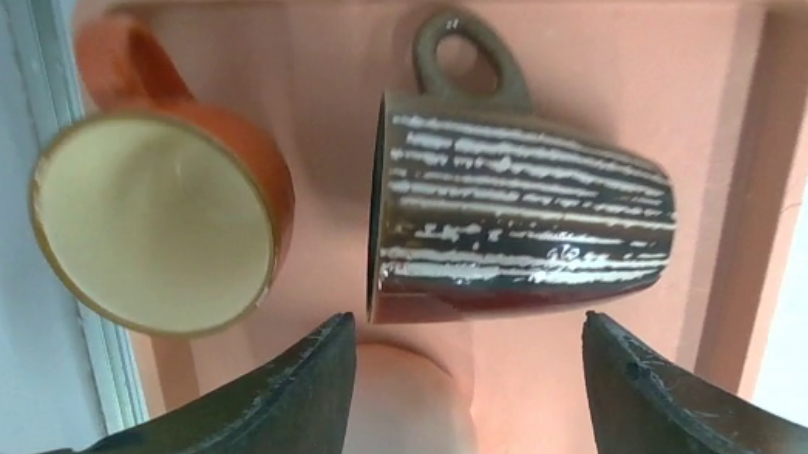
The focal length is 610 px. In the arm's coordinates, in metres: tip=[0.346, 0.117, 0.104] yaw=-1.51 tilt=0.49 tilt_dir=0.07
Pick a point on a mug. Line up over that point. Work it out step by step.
Mug: at (164, 192)
Spot straight below the gripper: (469, 304)
Offset right in the picture ≈ -0.083 m
Offset up in the picture ≈ 0.027 m
Picture right, in the arm's axes = (cos(yaw), sin(yaw)) = (cos(-1.51), sin(-1.51)) = (0.061, -0.998)
Picture up, in the arm's axes = (-sin(yaw), cos(yaw)) = (0.998, 0.061)
Move = offset right × picture right + offset up × picture up = -0.083 × (0.061, -0.998) + 0.027 × (0.998, 0.061) = (0.022, 0.084) m
Target = tip + move = (0.346, 0.117) + (0.022, 0.084) = (0.368, 0.201) m
Distance to move = √(0.022² + 0.084²) = 0.087 m
Lined up before the move (within 0.02 m)? 0.087 ≥ 0.02, so no
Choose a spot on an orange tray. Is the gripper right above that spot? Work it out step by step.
Orange tray: at (695, 64)
Spot straight below the gripper: (469, 304)
Offset right in the picture ≈ 0.075 m
Offset up in the picture ≈ 0.056 m
Picture right, in the arm's axes = (cos(yaw), sin(yaw)) = (cos(-1.51), sin(-1.51)) = (0.061, -0.998)
Picture up, in the arm's axes = (-sin(yaw), cos(yaw)) = (0.998, 0.061)
Move = offset right × picture right + offset up × picture up = 0.075 × (0.061, -0.998) + 0.056 × (0.998, 0.061) = (0.060, -0.071) m
Target = tip + move = (0.346, 0.117) + (0.060, -0.071) = (0.406, 0.046) m
Distance to move = √(0.060² + (-0.071)²) = 0.093 m
Lined up (within 0.02 m)? 0.093 ≥ 0.02, so no
